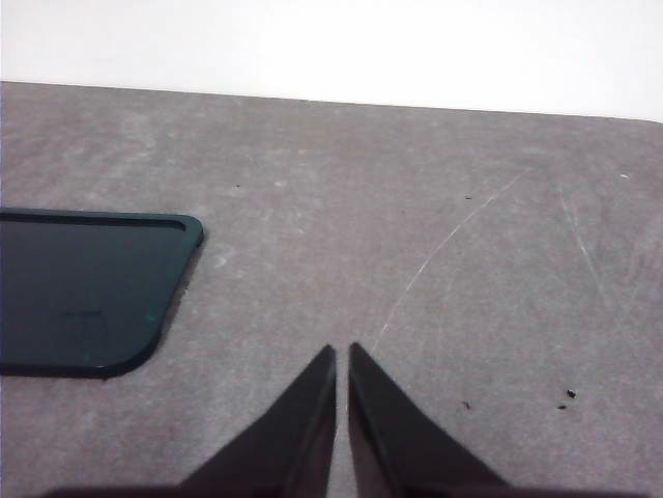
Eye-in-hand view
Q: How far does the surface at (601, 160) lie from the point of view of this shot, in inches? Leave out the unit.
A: 22.2
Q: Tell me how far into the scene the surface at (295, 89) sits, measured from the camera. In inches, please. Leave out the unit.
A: 26.7
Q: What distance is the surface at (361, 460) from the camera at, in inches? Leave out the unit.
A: 4.0
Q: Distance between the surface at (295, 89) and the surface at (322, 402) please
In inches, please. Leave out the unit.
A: 25.3
